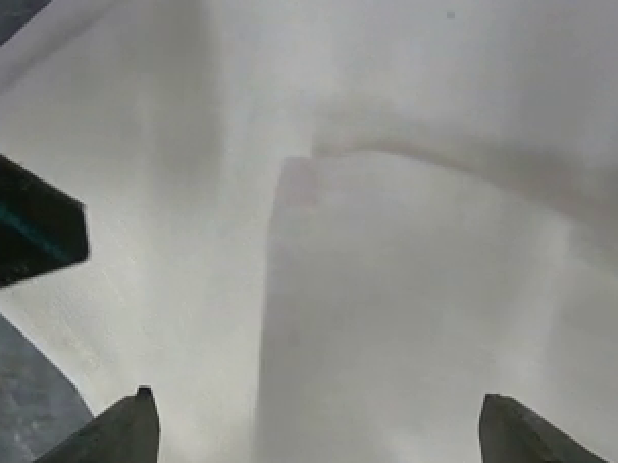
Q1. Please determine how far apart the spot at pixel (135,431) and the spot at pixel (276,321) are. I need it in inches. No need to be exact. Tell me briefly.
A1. It comes to 3 inches.

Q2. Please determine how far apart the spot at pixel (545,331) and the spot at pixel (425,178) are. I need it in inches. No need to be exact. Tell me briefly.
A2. It comes to 2 inches.

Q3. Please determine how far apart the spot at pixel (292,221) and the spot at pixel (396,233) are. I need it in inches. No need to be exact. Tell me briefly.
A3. It comes to 1 inch.

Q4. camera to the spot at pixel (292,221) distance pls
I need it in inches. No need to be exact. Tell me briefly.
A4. Its depth is about 8 inches.

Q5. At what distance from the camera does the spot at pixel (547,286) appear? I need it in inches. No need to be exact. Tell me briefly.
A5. I'd say 7 inches.

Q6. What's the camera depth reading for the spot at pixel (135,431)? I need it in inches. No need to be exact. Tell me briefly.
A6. Estimated at 5 inches.

